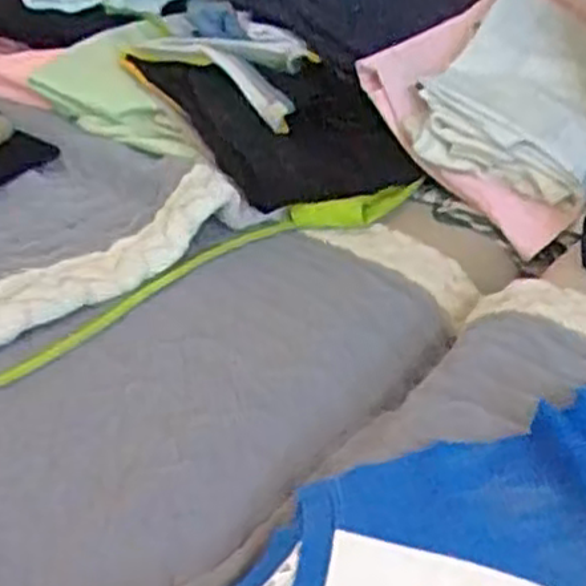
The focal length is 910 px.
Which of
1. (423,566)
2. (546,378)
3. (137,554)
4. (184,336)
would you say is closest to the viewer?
(423,566)

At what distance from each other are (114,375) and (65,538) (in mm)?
114

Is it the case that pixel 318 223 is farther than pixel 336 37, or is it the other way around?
pixel 336 37

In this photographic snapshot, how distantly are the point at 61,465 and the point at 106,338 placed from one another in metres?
0.11

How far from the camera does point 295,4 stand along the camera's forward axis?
31.54 inches

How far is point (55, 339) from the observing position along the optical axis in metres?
0.57

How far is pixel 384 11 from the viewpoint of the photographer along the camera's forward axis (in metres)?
0.81

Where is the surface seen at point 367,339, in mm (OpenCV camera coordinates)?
(47, 29, 565)

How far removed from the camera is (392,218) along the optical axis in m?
0.69

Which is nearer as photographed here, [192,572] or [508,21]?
[192,572]

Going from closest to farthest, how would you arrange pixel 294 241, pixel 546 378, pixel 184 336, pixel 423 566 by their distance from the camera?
pixel 423 566 < pixel 546 378 < pixel 184 336 < pixel 294 241

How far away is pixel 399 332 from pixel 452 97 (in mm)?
195

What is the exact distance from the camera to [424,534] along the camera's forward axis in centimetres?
42.5

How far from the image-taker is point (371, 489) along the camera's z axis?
1.477 ft

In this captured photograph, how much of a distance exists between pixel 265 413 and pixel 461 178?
0.856 feet

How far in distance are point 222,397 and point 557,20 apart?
15.23 inches

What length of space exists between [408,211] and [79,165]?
0.876ft

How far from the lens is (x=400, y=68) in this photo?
0.70 metres

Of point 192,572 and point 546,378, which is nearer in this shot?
point 192,572

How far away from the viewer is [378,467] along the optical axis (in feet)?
1.52

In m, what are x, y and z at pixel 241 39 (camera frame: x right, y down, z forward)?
(-0.042, -0.209, 0.754)

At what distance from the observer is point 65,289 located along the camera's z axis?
0.61m

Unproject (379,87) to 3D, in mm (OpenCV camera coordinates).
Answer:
(68, -160, 704)
